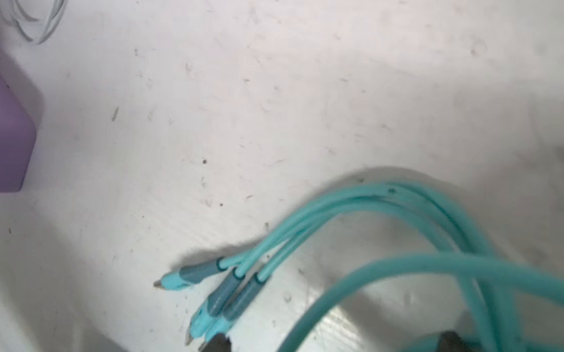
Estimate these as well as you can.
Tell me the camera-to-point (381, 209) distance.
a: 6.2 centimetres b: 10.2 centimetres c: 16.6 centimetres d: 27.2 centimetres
b
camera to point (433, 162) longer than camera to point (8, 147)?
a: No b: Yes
a
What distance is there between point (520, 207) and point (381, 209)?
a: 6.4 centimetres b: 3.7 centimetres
b
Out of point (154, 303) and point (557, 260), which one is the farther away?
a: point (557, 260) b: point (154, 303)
b
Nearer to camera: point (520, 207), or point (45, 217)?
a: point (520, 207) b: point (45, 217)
a
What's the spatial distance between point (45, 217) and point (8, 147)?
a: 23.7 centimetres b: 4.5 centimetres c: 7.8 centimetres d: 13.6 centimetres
b
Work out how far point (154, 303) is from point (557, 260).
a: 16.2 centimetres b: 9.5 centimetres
a
